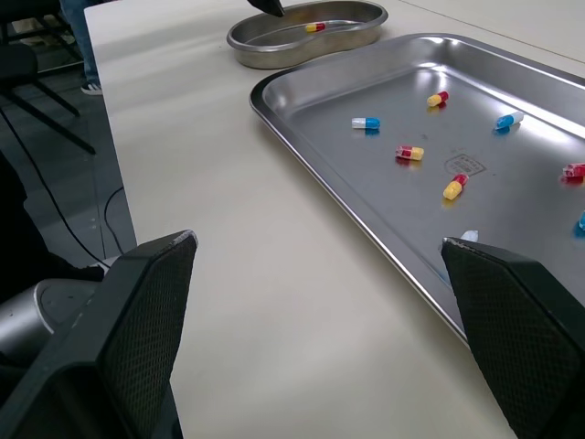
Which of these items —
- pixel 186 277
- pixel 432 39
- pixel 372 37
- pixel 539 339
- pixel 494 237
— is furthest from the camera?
pixel 372 37

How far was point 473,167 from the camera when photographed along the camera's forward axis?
0.227 meters

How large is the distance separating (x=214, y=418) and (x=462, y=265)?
11.0cm

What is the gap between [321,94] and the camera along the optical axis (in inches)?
11.94

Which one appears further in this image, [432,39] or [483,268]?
[432,39]

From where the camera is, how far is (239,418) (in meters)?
0.138

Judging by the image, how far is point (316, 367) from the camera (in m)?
0.149

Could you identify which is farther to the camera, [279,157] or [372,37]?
[372,37]

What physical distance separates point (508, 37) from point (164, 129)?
36.3 centimetres

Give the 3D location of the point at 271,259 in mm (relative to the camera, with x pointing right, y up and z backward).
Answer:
(-12, -20, -192)

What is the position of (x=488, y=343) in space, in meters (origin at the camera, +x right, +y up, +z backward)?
(0.044, -0.027, -0.079)

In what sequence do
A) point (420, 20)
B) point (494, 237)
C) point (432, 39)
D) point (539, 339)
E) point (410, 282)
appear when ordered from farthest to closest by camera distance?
point (420, 20) > point (432, 39) > point (494, 237) > point (410, 282) > point (539, 339)

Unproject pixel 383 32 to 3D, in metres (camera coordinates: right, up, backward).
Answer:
(0.105, 0.221, -0.409)

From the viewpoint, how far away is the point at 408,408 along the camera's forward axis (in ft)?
0.440

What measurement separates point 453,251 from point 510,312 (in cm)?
2.8

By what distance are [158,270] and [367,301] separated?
0.117 metres

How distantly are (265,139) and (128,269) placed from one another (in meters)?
0.219

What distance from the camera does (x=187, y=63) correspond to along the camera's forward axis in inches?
15.74

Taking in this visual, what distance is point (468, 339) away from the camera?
88mm

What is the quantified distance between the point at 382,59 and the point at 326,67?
0.184 feet

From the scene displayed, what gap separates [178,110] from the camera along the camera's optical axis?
326 mm

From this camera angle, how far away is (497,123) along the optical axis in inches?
9.85

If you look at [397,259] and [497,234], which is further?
[497,234]
